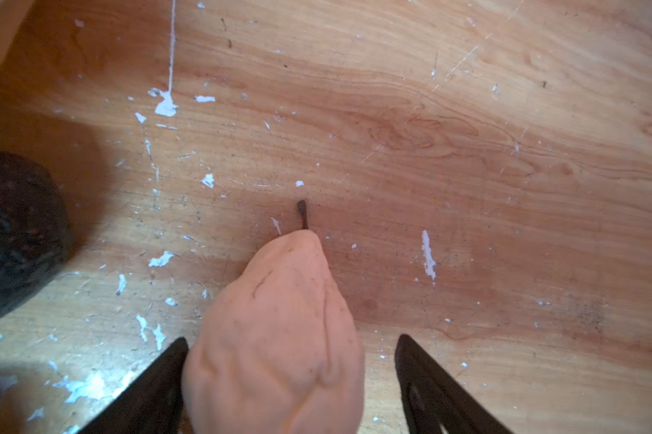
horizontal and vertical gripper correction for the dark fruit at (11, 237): 9.6 cm left, 4.3 cm up
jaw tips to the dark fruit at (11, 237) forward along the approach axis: 0.6 cm
